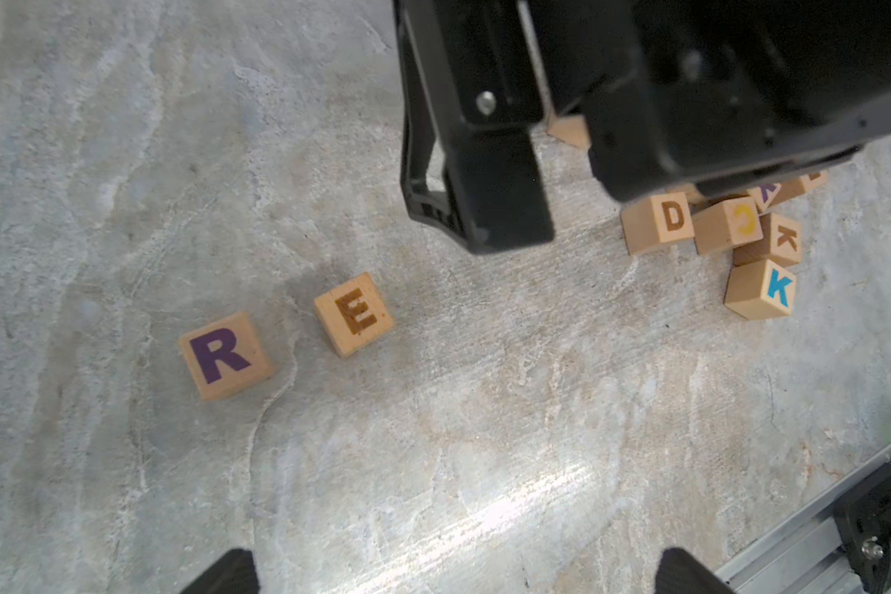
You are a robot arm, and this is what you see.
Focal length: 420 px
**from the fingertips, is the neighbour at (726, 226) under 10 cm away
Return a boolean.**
false

